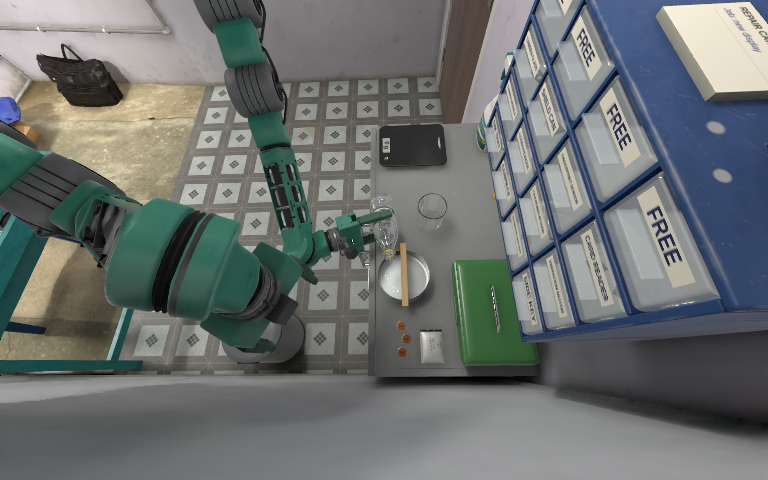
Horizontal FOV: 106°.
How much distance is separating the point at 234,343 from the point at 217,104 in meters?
2.491

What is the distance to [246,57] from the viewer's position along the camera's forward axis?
0.591 meters

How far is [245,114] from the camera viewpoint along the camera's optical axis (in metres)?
0.636

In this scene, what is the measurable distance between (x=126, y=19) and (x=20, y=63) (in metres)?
1.251

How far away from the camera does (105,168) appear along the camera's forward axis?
2.021m

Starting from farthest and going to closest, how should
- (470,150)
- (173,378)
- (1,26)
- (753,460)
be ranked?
1. (1,26)
2. (173,378)
3. (470,150)
4. (753,460)

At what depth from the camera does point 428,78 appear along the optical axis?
2.223m

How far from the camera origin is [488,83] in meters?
1.026

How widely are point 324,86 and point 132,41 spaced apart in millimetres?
1318

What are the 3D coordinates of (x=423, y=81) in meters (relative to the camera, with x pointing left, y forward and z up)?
(-0.302, 2.213, 1.211)

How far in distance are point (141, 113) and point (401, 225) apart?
2.507 meters

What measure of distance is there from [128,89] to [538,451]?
10.869 feet

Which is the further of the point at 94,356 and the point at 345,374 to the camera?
the point at 94,356

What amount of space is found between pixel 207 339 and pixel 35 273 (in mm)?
1210

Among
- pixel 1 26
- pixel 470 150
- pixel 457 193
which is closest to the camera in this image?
pixel 457 193

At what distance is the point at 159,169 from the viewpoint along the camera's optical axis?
1997mm

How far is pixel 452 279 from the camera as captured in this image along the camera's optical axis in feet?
2.521

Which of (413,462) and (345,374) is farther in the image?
(345,374)

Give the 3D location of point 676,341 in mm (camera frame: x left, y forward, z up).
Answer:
(-362, 358, -126)

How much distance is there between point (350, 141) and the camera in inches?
79.47

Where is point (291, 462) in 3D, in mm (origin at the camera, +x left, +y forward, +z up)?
(56, 175, -134)

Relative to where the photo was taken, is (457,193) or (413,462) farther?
(457,193)

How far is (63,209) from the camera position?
36.1cm
